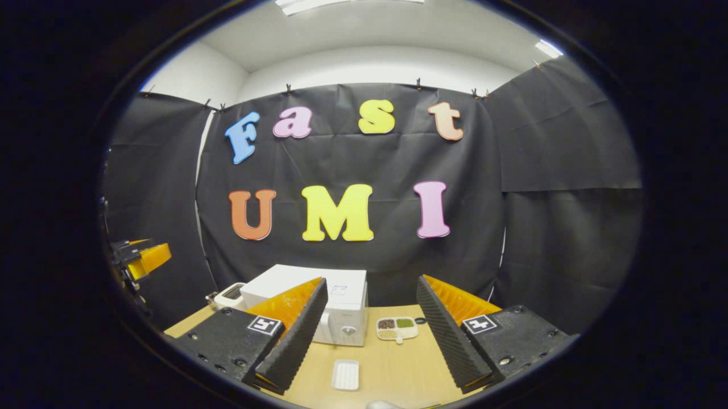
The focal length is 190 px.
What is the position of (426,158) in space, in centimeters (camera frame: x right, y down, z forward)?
(31.4, -29.8, 87.9)

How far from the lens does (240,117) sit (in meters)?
0.839

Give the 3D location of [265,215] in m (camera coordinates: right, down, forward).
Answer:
(-0.552, 0.040, 0.891)

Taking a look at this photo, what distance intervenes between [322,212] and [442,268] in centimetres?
73.7

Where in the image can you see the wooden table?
(392, 369)

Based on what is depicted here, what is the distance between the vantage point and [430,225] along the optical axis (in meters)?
0.893

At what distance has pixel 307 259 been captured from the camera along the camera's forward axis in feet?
2.990

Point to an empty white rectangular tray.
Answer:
(346, 375)

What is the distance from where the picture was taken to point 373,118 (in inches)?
35.14

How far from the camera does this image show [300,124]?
87.8 centimetres

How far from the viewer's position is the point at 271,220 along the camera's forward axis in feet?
2.938

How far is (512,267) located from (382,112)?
1226 mm

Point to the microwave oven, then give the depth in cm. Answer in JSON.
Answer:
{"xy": [335, 309], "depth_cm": 44.1}

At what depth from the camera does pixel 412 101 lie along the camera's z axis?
34.53 inches

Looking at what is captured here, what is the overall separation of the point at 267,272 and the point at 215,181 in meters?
0.783

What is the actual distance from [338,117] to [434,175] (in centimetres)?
63.1

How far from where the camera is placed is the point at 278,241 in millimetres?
902
